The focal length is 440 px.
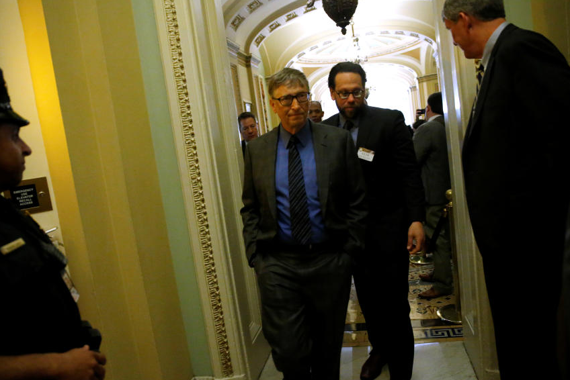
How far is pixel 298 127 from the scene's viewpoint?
82.1 inches

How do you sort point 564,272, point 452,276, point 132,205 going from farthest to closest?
point 452,276 > point 132,205 > point 564,272

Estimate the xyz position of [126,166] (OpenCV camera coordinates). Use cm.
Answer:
(-79, -12, 219)

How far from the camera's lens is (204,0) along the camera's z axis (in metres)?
2.58

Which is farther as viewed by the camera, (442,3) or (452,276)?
(452,276)

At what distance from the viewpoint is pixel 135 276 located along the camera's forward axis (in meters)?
2.22

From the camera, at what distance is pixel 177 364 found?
2.46m

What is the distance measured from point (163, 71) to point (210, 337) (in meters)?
1.55

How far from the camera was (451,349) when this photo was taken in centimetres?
288

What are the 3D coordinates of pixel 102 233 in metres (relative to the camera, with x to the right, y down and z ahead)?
(-0.88, 0.21, 2.10)

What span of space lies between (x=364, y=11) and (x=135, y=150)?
9.68 metres

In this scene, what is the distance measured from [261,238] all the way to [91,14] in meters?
1.34

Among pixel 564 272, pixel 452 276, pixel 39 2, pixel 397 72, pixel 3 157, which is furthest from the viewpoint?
pixel 397 72

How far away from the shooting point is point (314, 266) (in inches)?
79.4

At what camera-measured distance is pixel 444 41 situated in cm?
238

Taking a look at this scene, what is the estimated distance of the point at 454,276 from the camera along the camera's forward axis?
10.9 ft

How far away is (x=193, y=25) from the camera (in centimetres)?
240

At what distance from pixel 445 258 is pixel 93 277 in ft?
9.78

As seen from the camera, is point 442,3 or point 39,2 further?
point 442,3

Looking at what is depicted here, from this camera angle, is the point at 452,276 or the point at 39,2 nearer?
the point at 39,2

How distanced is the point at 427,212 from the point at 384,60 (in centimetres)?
1480

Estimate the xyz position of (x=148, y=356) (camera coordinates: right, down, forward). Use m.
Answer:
(-0.72, 0.87, 2.28)

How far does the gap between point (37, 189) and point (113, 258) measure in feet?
1.64
